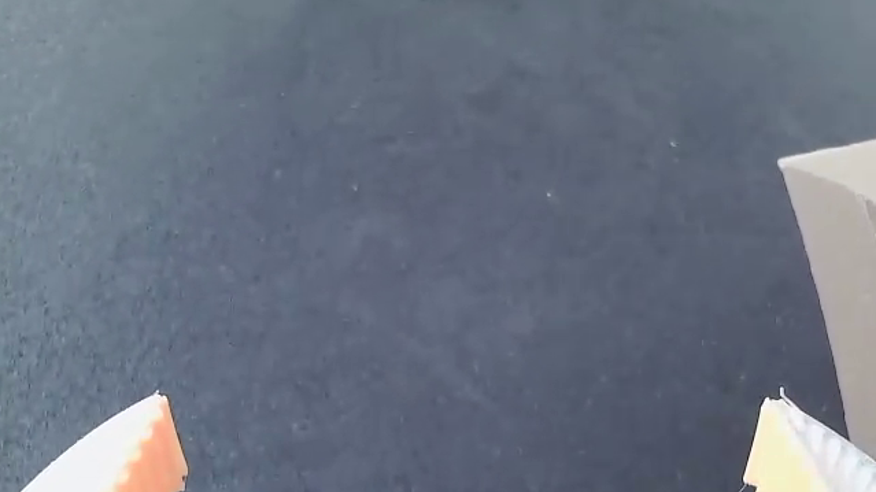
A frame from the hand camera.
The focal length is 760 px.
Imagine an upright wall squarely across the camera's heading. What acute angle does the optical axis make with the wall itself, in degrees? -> 34
